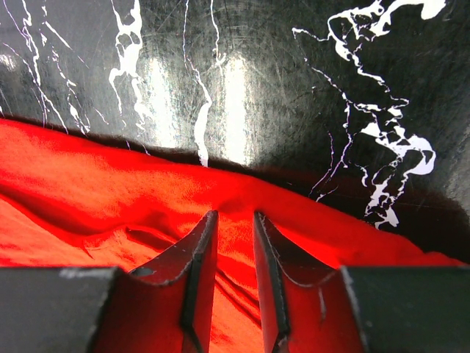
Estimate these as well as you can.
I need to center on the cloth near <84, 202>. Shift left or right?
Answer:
left
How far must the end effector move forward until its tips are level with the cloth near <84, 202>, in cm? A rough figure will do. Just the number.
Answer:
5
